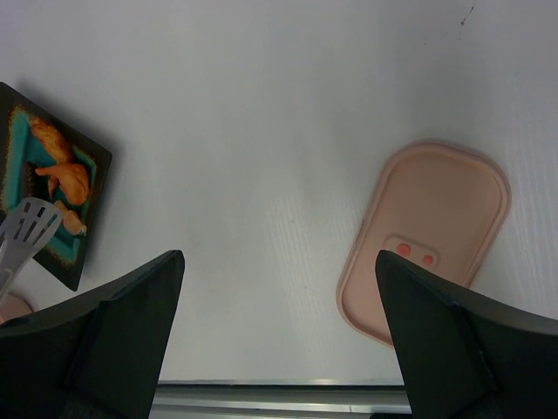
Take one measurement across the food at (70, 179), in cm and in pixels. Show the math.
Physical span ~ 5.2 cm
Edges: (54, 165), (88, 195)
Span in the image = sqrt((88 - 54)**2 + (195 - 165)**2) = 45 px
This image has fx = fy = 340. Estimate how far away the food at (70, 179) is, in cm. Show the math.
Distance = focal length * physical span / span in the image = 340 * 5.2 / 45 = 39.3 cm
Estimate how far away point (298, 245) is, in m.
0.342
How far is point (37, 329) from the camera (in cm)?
6.6
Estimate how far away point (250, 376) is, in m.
0.395
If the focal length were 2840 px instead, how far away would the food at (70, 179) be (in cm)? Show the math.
Distance = focal length * physical span / span in the image = 2840 * 5.2 / 45 = 328.2 cm
